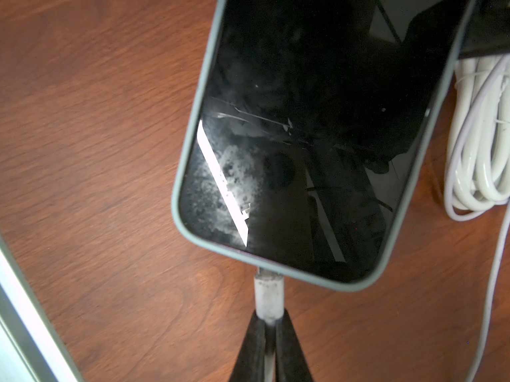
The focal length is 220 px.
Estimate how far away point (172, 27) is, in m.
0.14
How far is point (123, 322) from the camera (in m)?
0.14
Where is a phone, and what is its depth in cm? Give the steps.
Location: (325, 79)
Edge pixels: (198, 87), (424, 152)
Size in pixels = √((424 - 198)² + (152 - 87)²) = 235 px
Physical size ≈ 7.6 cm
Distance from the camera = focal length × physical size / size in pixels = 220 × 7.6 / 235 = 7.1 cm
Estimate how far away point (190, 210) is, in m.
0.08
